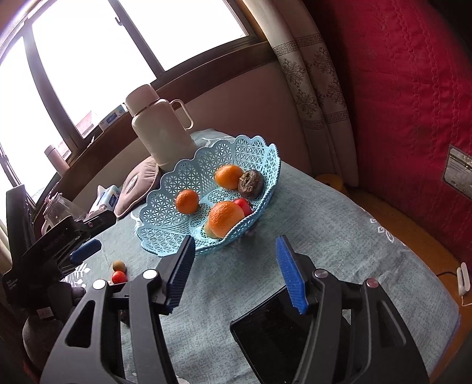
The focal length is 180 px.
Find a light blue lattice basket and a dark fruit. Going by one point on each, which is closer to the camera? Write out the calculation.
Light blue lattice basket: pixel (164, 228), depth ≈ 25.6 cm
Dark fruit: pixel (251, 182), depth ≈ 23.2 cm
Depths: 23.2 < 25.6
Answer: dark fruit
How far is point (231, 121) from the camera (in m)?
0.767
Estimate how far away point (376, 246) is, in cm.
12.1
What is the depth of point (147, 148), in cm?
44.9
